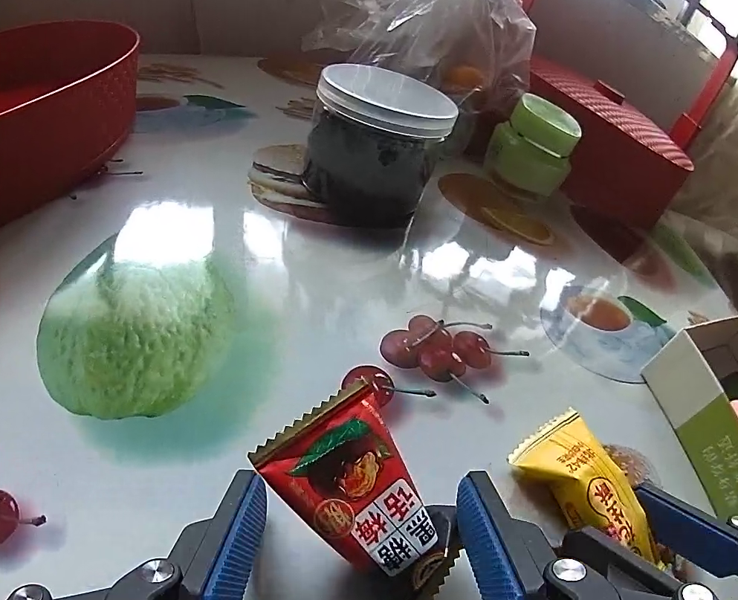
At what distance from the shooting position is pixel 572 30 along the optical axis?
42.9 centimetres

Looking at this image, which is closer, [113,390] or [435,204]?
[113,390]

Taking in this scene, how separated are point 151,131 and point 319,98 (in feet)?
0.370

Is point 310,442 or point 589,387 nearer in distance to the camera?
point 310,442

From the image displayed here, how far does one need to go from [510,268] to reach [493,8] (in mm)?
200

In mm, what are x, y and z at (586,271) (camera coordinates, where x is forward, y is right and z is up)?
(263, 135, 22)

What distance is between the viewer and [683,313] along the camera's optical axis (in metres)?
0.279

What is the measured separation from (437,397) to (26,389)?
14.5 centimetres

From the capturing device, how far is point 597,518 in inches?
4.92

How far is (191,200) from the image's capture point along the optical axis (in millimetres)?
203

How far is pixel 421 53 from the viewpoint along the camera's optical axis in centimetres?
26.6

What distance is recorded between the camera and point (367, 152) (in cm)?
20.9

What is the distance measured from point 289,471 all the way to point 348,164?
0.159m

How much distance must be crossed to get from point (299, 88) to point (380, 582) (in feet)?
1.120

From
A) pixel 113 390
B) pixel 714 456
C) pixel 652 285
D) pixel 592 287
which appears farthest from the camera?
pixel 652 285

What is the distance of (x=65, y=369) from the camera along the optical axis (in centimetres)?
12.6

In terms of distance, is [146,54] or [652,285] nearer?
[652,285]

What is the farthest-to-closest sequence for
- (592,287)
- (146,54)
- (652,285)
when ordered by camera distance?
1. (146,54)
2. (652,285)
3. (592,287)

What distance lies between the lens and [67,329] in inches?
5.37

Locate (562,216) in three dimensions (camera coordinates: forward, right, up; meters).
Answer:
(0.307, 0.139, 0.064)

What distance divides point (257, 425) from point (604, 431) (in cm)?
14.5

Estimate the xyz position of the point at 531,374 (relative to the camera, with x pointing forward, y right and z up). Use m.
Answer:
(0.184, 0.069, -0.030)

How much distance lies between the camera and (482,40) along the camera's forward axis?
0.927ft
